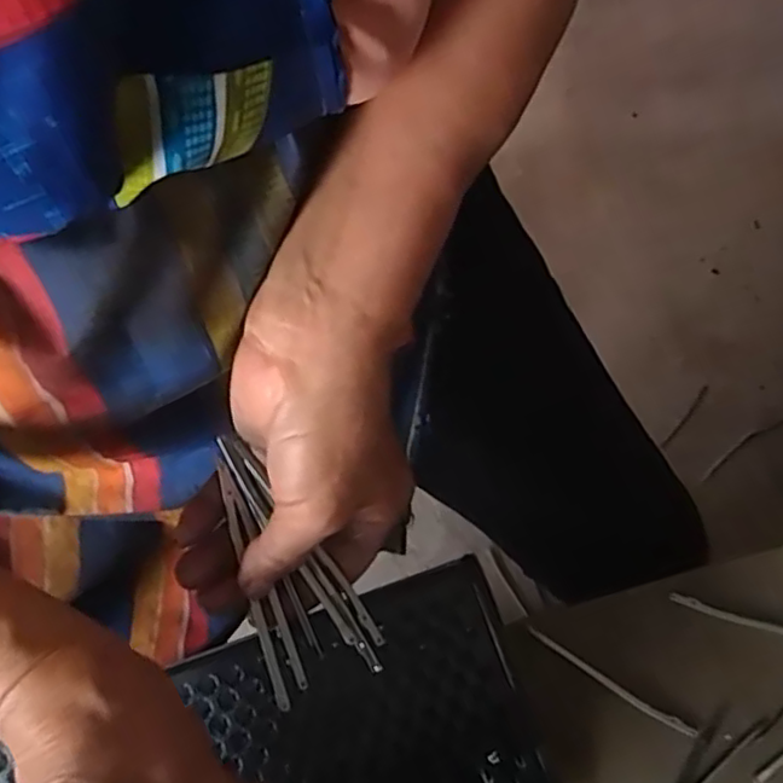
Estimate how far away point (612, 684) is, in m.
0.417
